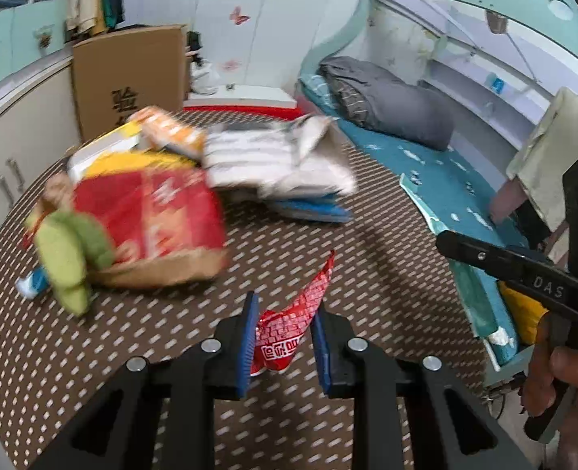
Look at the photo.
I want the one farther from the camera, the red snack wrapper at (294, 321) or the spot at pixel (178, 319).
the spot at pixel (178, 319)
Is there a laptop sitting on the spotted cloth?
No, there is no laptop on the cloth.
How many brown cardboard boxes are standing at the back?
One
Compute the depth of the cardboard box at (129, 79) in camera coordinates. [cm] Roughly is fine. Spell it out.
sixty-three centimetres
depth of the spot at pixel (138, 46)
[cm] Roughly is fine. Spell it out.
fifty-five centimetres
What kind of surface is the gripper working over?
A brown polka-dot cloth
